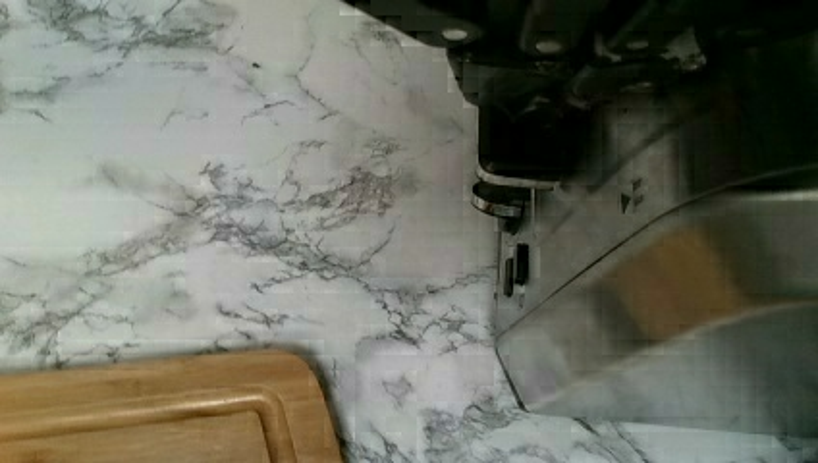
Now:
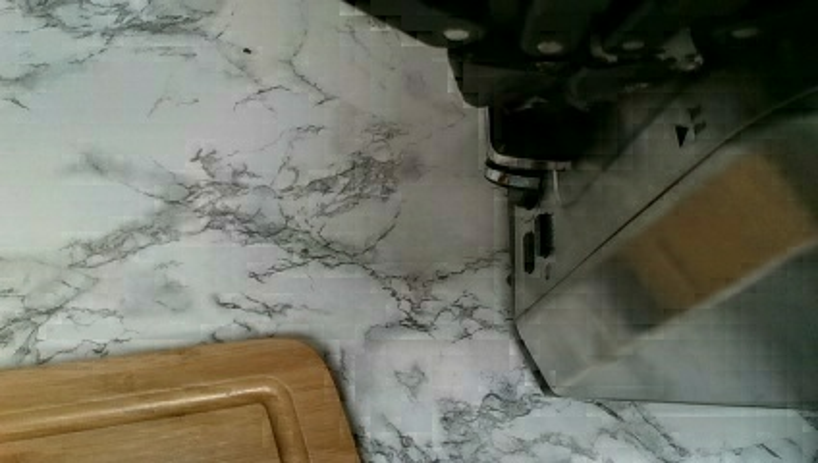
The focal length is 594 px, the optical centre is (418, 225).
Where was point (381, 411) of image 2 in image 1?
[368, 419]
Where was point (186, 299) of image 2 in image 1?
[192, 308]
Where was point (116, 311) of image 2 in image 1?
[128, 317]
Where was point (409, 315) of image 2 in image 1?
[399, 328]
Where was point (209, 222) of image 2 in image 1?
[215, 234]
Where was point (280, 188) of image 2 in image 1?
[282, 201]
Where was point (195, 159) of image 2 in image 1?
[203, 172]
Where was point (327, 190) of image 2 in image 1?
[326, 204]
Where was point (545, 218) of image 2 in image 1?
[522, 248]
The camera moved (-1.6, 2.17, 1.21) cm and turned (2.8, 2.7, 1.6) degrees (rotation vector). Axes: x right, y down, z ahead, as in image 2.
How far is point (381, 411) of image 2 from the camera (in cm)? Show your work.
Same point in image 1: (368, 419)
Lens distortion: small
Corrected for the turn = (368, 419) rotated by (-2.8, -2.7, -1.6) degrees = (345, 454)
Parallax in y = 454 − 411 = 43 px
Pixels from centre = 454 − 225 = 229 px
Depth = (focal length × move down − pixels from centre × move ahead) / parallax = (594 × 2.17 − 229 × 1.21) / 43 = (1288.98 − 277.09) / 43 = 1011.89 / 43 = 23.5 cm
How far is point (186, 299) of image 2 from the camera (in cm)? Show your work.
Same point in image 1: (192, 308)
Lens distortion: small
Corrected for the turn = (192, 308) rotated by (-2.8, -2.7, -1.6) degrees = (160, 347)
Parallax in y = 347 − 299 = 48 px
Pixels from centre = 347 − 225 = 122 px
Depth = (focal length × move down − pixels from centre × move ahead) / parallax = (594 × 2.17 − 122 × 1.21) / 48 = (1288.98 − 147.62) / 48 = 1141.36 / 48 = 23.8 cm
